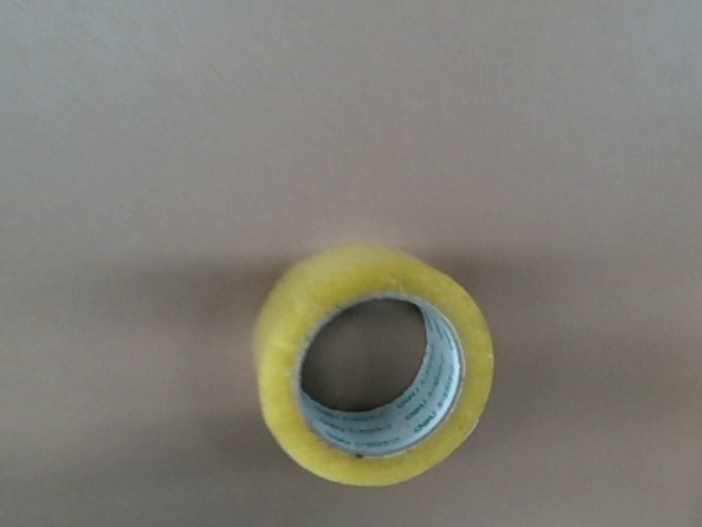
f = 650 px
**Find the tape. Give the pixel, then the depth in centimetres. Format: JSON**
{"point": [377, 365], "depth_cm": 34.2}

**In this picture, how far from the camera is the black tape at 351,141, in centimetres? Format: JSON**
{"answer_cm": null}

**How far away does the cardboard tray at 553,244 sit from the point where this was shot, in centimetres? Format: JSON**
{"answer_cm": null}

